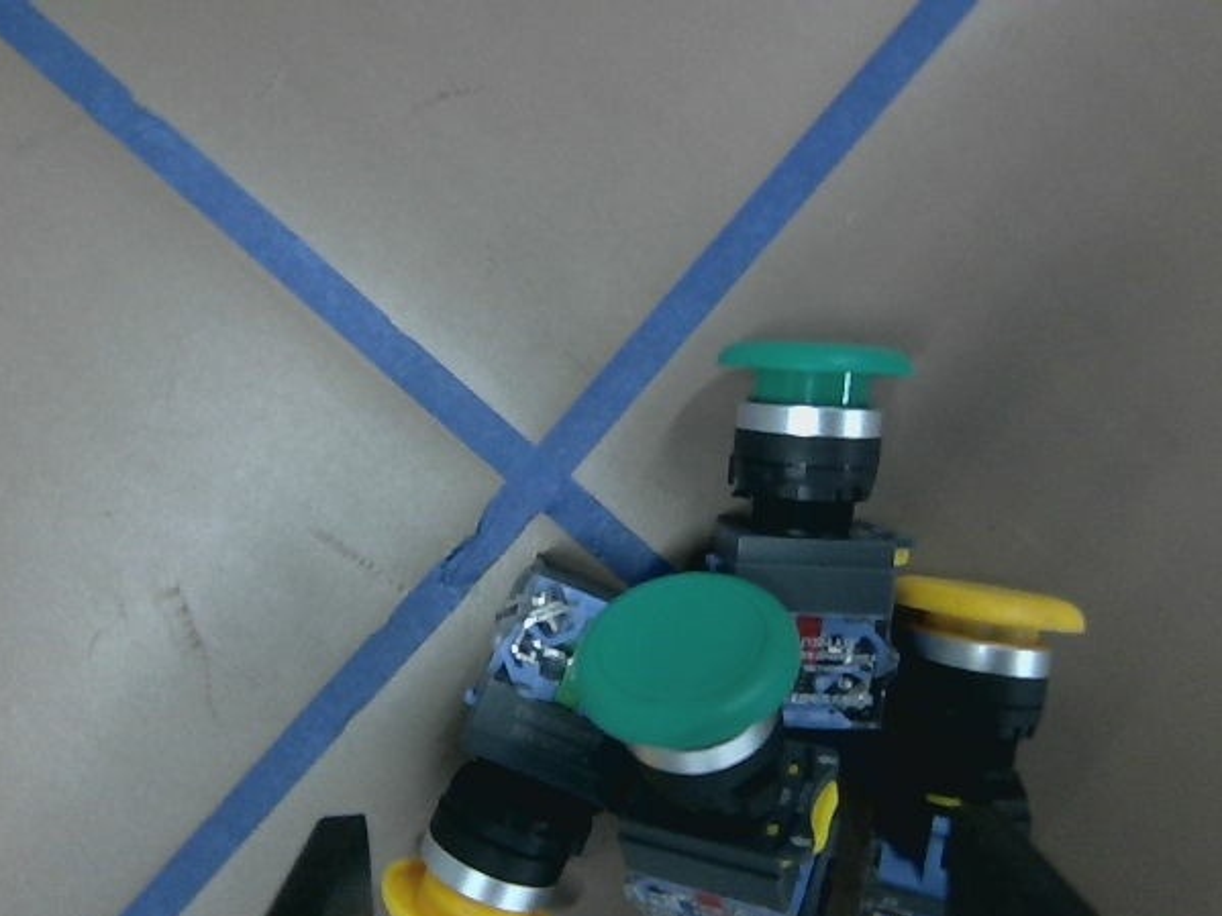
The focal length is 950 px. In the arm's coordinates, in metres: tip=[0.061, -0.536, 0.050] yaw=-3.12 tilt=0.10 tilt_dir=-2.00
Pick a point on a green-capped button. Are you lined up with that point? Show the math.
Green-capped button: pixel (686, 662)
Going straight down, the gripper lands at: (638, 794)
Gap right in the picture ≈ 0.008 m
Gap up in the picture ≈ 0.028 m
Picture right, in the arm's axes = (cos(yaw), sin(yaw)) = (cos(-3.12), sin(-3.12)) = (-1.000, -0.022)
Picture up, in the arm's axes = (-sin(yaw), cos(yaw)) = (0.022, -1.000)
Move = gap right * picture right + gap up * picture up = 0.008 * (-1.000, -0.022) + 0.028 * (0.022, -1.000) = (-0.007, -0.028) m
New position = tip + move = (0.061, -0.536) + (-0.007, -0.028) = (0.054, -0.564) m
Distance to move = sqrt((-0.007)^2 + (-0.028)^2) = 0.029 m
Lined up (within 0.02 m)? 0.029 >= 0.02, so no
